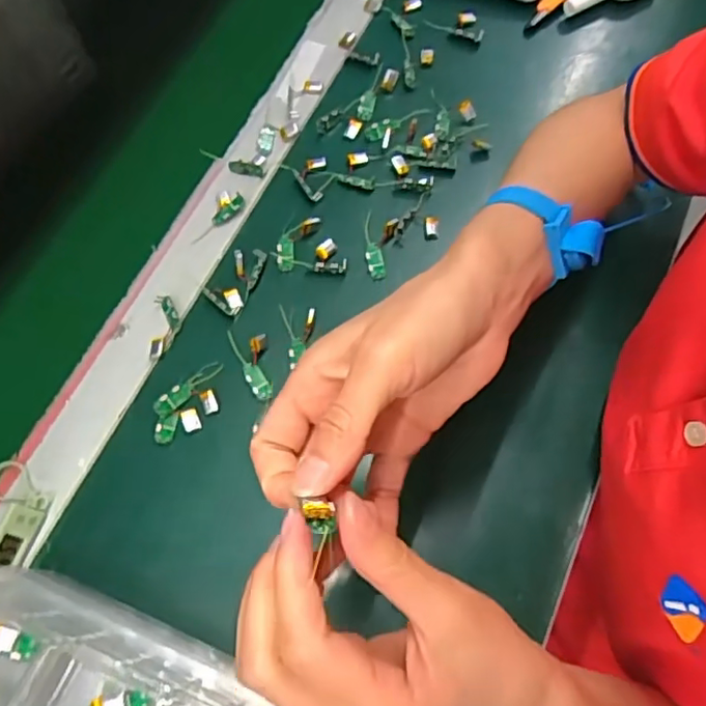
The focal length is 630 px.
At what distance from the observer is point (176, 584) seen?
384mm

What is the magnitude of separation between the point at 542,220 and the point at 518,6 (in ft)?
1.056

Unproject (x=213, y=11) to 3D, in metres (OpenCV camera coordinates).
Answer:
(-0.205, -0.500, 0.963)

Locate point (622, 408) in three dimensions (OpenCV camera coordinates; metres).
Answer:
(0.152, 0.033, 0.348)

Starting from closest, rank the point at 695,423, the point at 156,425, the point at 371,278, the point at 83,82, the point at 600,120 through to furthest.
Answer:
the point at 695,423 → the point at 600,120 → the point at 156,425 → the point at 371,278 → the point at 83,82

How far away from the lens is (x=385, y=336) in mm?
232

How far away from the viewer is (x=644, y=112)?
1.129ft

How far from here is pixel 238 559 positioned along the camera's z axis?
0.395 meters

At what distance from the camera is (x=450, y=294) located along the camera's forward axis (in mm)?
247

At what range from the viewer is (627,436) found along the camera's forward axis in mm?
334

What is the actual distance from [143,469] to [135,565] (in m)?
0.059

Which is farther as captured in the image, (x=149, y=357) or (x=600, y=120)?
(x=149, y=357)

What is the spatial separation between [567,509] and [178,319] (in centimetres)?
29.0

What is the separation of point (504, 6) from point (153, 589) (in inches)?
20.49

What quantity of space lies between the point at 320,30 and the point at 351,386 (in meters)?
0.424

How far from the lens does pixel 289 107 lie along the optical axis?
518 mm

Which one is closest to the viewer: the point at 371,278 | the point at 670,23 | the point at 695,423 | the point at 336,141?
the point at 695,423

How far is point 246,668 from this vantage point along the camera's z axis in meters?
0.217

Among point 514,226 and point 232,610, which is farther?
point 232,610

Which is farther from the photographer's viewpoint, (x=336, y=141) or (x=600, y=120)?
(x=336, y=141)

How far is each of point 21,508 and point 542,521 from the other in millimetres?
320

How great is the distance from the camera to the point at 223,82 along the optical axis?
64.7 cm

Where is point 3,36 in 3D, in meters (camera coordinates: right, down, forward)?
(-0.255, -0.230, 0.485)
